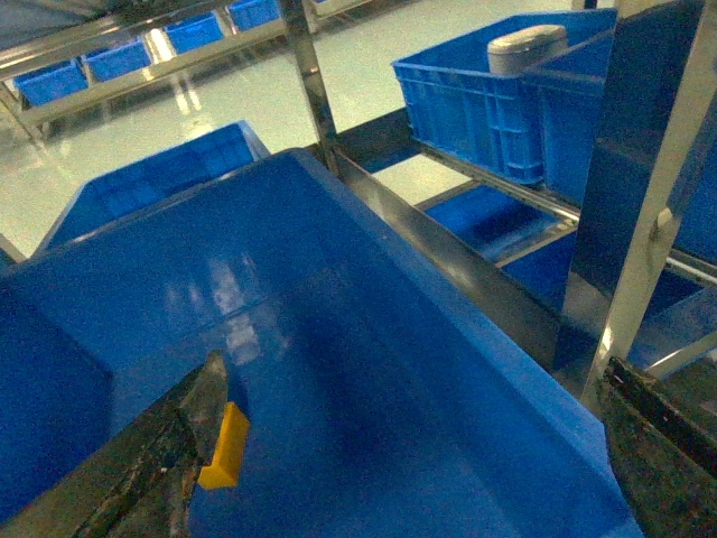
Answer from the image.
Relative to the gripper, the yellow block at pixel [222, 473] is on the left.
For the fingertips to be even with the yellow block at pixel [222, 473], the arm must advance seventeen centimetres.
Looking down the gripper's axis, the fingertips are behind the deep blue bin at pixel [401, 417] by twenty-one centimetres.
